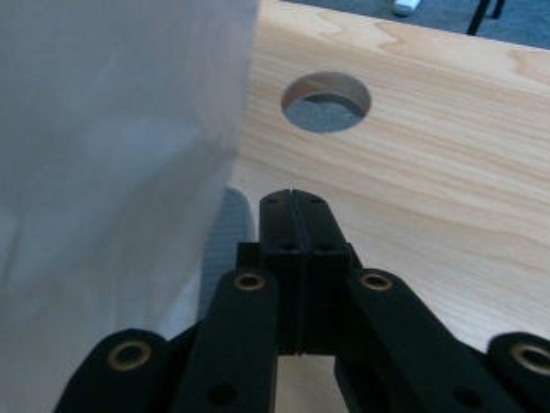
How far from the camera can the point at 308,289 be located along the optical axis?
0.08m

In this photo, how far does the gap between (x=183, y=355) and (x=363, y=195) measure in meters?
0.13

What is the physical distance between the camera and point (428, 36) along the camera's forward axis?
0.24 m

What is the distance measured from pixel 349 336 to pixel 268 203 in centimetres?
4.3

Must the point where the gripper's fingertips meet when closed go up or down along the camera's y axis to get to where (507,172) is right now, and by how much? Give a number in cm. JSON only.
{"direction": "up", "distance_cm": 2.2}

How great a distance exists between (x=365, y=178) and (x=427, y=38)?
4.63 inches

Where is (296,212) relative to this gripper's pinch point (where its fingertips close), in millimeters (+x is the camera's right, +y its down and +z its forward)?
(4, -5, -16)

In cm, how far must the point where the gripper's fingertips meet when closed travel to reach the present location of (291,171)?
8.2

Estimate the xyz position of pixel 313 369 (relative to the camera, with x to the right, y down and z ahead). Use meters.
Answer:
(0.014, 0.060, 0.140)

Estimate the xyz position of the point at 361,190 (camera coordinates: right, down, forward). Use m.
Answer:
(0.041, -0.008, 0.181)

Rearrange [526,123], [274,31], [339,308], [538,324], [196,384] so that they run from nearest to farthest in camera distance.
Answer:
1. [196,384]
2. [339,308]
3. [538,324]
4. [526,123]
5. [274,31]

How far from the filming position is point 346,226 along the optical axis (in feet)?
0.56

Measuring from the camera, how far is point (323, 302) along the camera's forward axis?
8.0 centimetres

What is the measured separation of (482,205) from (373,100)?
0.08m

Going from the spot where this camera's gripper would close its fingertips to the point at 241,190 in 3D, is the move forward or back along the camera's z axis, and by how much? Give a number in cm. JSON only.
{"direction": "forward", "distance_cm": 7.4}

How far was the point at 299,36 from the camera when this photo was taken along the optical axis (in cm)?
25.1

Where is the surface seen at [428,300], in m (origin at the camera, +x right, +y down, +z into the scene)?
(0.060, 0.037, 0.151)

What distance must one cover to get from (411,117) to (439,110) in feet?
0.05

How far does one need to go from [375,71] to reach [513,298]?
0.14 metres

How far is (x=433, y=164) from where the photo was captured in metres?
0.19

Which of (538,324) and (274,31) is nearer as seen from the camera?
(538,324)

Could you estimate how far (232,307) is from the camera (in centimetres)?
6.5

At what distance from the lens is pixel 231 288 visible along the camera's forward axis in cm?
7.0

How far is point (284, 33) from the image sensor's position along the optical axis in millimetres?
255

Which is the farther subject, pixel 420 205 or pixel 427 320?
pixel 420 205

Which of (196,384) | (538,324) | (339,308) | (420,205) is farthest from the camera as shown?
(420,205)
